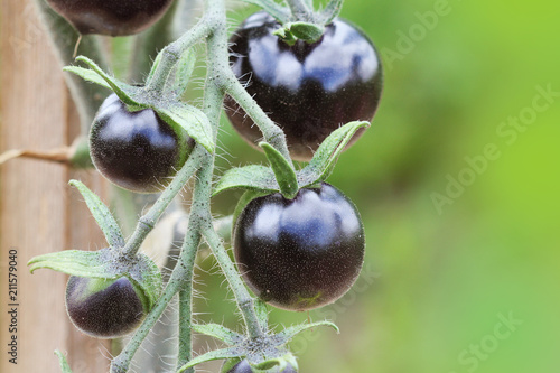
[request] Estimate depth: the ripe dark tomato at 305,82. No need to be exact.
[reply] approximately 29 cm
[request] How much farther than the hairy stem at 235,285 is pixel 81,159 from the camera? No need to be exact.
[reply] approximately 12 cm
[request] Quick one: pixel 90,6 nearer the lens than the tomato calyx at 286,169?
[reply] no
